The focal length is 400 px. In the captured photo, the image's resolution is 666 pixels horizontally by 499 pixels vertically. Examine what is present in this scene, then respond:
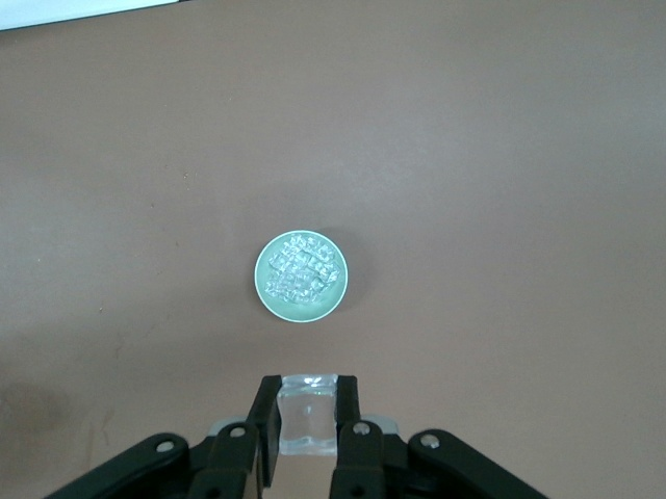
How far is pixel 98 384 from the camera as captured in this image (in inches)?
24.95

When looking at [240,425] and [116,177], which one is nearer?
[240,425]

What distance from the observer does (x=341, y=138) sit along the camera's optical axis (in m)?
0.617

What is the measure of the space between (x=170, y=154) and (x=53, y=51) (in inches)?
8.88

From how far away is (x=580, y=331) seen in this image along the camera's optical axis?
0.651 m

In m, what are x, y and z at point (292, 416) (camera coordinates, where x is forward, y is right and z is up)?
(0.153, -0.016, -0.063)

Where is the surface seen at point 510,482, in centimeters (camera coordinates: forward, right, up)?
(9.2, 4.0, -5.4)

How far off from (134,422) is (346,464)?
670 mm

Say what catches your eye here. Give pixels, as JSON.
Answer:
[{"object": "clear ice cube", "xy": [307, 421]}]

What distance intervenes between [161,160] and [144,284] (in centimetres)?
19.3

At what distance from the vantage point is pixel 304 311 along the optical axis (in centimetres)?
60.3

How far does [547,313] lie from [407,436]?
30.3cm

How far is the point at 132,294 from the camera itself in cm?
62.5

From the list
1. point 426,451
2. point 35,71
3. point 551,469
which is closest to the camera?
point 426,451

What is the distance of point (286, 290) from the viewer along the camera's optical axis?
606 mm

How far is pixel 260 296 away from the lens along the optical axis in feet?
1.901

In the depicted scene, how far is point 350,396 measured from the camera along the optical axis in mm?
140

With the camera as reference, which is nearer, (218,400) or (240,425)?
(240,425)
